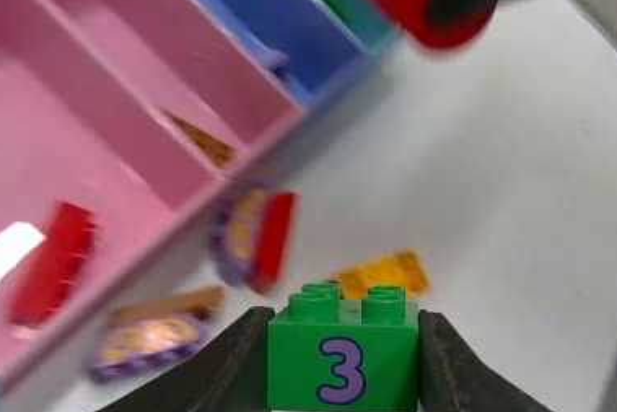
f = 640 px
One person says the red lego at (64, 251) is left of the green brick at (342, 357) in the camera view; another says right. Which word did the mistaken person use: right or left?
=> Right
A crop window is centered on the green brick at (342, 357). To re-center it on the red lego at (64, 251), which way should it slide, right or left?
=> Left
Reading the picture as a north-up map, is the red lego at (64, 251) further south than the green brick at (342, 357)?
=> No
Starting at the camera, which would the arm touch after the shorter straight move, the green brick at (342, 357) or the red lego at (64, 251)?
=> The green brick
